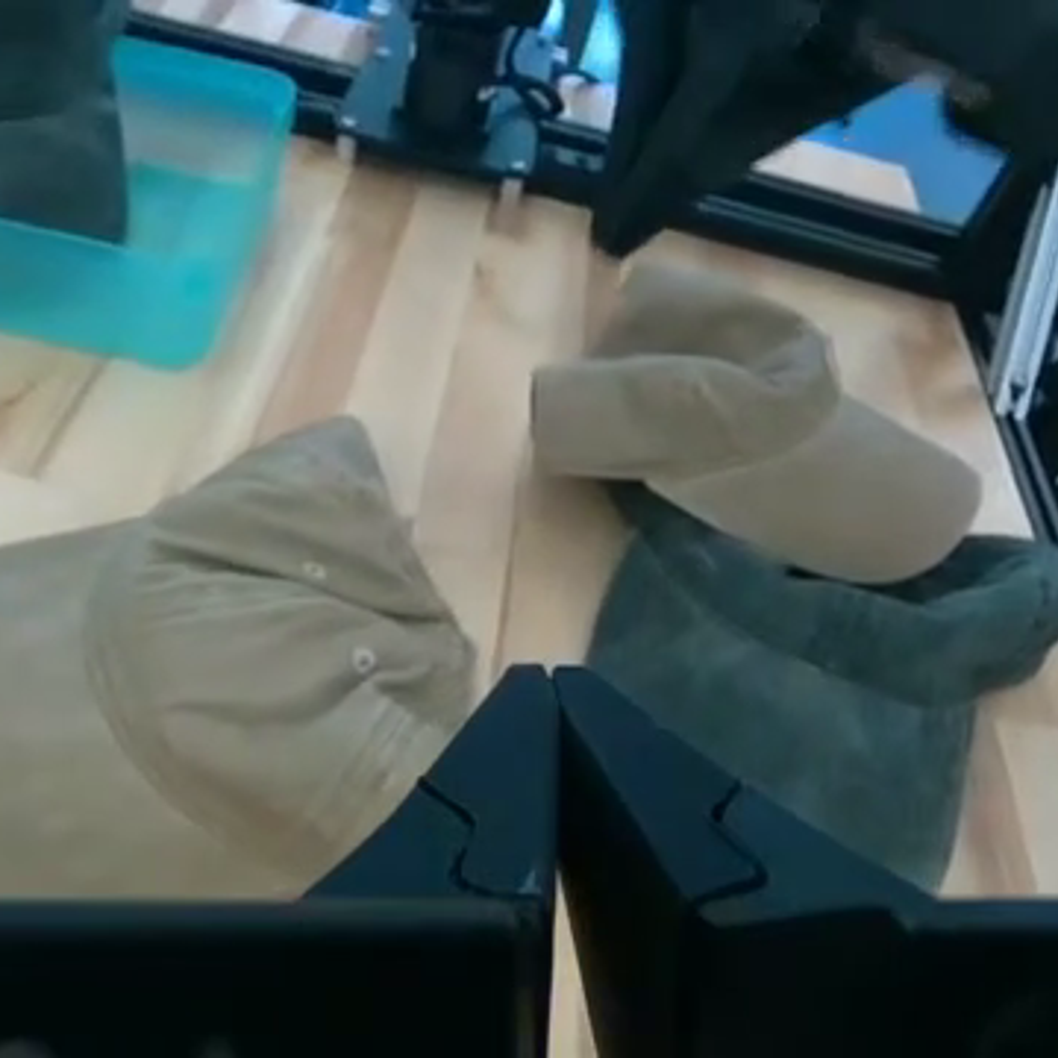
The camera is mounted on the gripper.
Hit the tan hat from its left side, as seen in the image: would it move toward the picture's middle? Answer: yes
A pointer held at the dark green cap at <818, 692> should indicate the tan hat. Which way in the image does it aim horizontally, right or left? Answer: left
